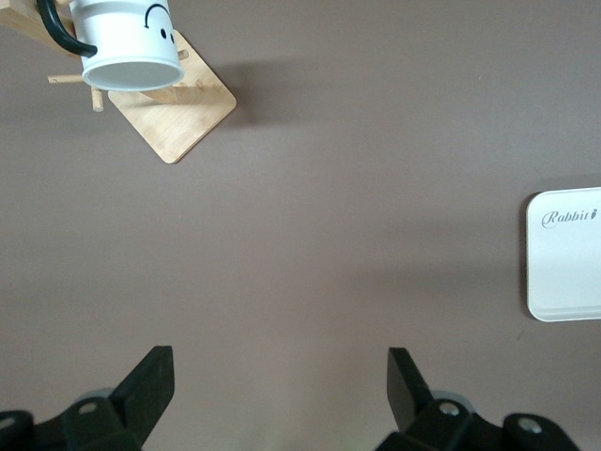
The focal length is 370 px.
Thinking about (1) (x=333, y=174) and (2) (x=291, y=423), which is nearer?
(1) (x=333, y=174)

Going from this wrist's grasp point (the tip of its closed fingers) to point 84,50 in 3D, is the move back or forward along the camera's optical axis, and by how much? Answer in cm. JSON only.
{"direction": "forward", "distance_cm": 14.5}

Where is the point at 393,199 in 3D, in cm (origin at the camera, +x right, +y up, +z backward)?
(15.1, 5.0, -61.0)

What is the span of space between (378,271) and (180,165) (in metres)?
0.385

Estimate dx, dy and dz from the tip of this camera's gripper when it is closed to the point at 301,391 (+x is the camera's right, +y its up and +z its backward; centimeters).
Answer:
(0.7, -23.3, -49.7)

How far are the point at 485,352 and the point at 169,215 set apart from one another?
0.602 meters

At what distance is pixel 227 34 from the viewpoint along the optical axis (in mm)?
592

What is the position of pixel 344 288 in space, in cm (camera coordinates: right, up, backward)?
(7.1, -10.3, -63.3)

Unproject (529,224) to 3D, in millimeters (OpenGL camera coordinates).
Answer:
(374, 9, -599)

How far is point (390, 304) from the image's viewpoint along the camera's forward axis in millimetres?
632

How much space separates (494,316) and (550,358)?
0.413 feet

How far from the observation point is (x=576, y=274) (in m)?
0.605

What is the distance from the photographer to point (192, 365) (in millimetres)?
667

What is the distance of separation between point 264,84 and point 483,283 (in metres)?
0.498

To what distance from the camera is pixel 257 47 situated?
23.29 inches

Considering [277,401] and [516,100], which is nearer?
[516,100]

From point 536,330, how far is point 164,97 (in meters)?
0.732

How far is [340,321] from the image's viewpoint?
0.641 meters

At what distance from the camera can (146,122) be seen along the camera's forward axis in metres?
0.610

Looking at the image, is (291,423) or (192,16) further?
(291,423)

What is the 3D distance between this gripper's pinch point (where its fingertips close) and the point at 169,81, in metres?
0.327

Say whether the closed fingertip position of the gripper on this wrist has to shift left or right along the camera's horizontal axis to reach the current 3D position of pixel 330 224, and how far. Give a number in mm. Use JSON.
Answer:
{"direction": "right", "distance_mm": 55}

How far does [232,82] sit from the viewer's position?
1.971ft

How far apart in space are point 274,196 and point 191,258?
0.185 metres

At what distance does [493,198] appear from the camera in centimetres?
60.0
